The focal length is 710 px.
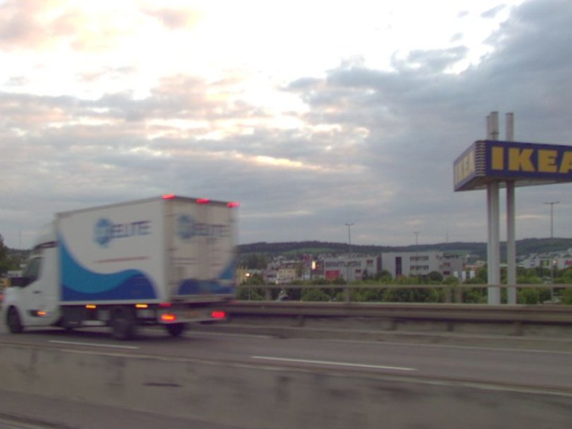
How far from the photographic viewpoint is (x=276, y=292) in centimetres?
1522

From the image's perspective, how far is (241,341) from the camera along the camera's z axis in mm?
15593

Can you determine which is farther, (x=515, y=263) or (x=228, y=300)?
(x=515, y=263)

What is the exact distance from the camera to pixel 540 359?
11642mm

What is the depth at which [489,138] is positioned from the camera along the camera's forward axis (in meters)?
69.2

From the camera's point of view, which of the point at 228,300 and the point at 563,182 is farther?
the point at 563,182

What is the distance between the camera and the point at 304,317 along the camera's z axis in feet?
57.0

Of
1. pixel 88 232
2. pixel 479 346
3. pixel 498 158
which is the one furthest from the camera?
pixel 498 158

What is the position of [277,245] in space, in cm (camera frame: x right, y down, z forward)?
(-20, 66, 1545)

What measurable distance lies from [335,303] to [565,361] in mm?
6198

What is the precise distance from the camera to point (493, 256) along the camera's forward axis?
66.7 meters

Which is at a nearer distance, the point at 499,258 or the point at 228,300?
the point at 228,300

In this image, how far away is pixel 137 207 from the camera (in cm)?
1529

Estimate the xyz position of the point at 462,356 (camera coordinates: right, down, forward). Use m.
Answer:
(3.01, 2.38, 12.38)

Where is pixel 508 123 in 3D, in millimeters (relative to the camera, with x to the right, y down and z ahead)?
(20150, -8000, 68338)

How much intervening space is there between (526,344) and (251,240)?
5.62 metres

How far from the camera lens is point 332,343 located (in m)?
15.2

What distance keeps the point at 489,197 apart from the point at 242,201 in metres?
57.8

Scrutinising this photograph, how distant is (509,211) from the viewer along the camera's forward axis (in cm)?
6775

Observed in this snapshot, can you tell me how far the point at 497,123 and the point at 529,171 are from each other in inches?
202

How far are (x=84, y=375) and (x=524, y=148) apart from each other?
208 ft

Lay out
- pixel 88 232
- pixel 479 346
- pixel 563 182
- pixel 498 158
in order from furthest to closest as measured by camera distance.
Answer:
pixel 563 182 > pixel 498 158 > pixel 88 232 > pixel 479 346

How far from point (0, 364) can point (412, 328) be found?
948 centimetres
